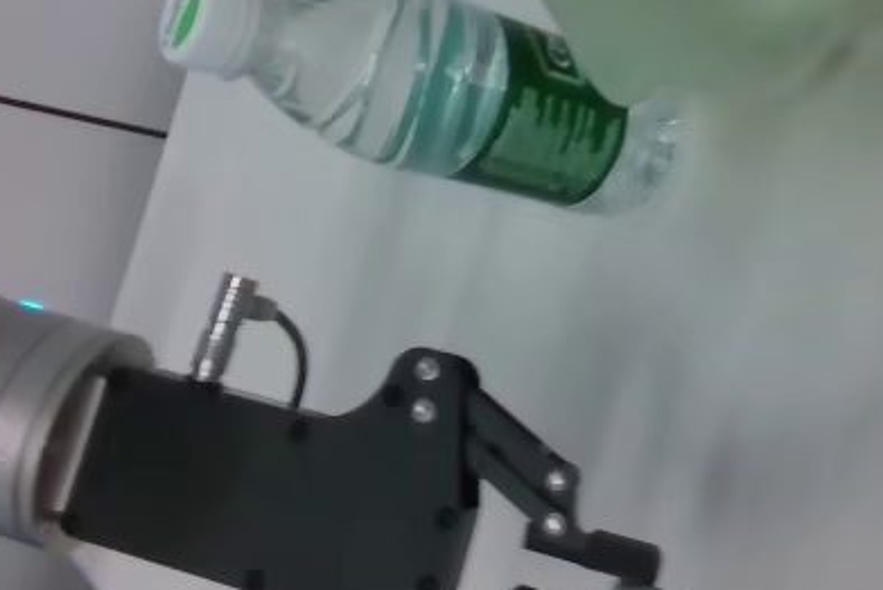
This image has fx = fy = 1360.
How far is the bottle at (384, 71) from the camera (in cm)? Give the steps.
True size ≈ 17.7 cm
Endpoints: (161, 15), (671, 143)
Apparent size = √((671 − 161)² + (143 − 15)²) = 526 px
Distance = focal length × true size / apparent size = 1360 × 17.7 / 526 = 45.8 cm
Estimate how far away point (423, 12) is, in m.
0.427
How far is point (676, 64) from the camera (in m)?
0.439
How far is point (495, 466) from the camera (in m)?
0.335
